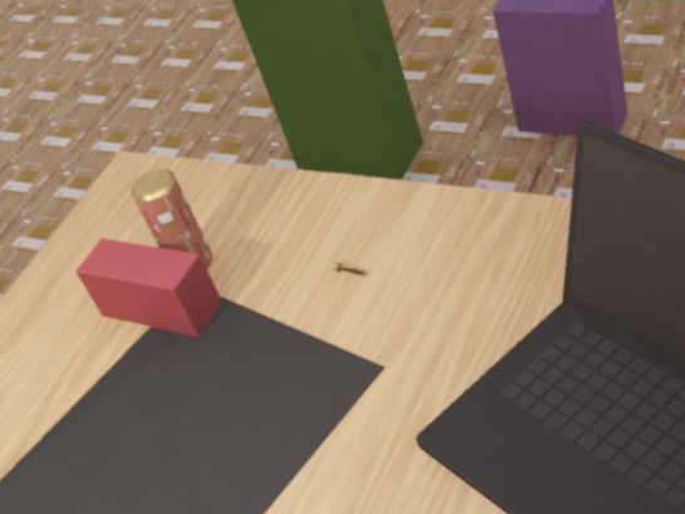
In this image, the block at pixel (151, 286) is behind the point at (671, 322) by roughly 19 cm.
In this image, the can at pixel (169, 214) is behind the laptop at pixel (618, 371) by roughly 21 cm.
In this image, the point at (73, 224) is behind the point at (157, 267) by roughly 24 cm.
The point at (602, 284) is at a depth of 112 cm.
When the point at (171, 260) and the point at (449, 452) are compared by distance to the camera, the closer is the point at (449, 452).
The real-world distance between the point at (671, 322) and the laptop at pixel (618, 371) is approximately 7 cm.
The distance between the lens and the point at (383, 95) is 261 cm.
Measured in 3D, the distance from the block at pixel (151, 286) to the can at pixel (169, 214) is 9 cm.
